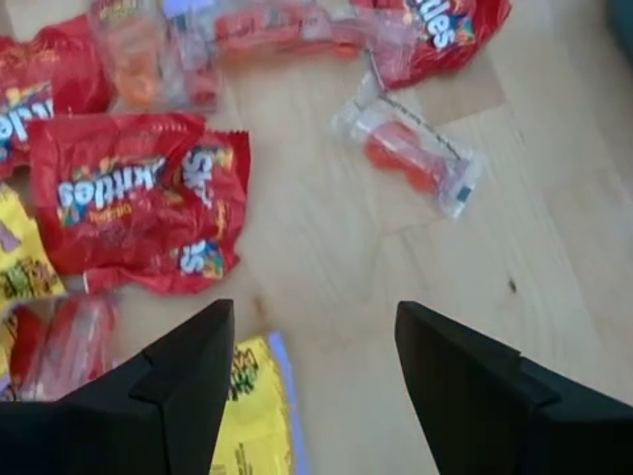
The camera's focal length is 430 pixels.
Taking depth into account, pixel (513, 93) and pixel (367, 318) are 148 millimeters apart.
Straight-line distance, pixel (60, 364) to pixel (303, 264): 116 millimeters.
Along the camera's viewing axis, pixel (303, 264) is 208 millimeters out.
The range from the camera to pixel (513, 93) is 243 millimeters.
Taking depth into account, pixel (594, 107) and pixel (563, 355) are 137 millimeters apart.
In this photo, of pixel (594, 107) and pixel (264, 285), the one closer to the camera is pixel (264, 285).
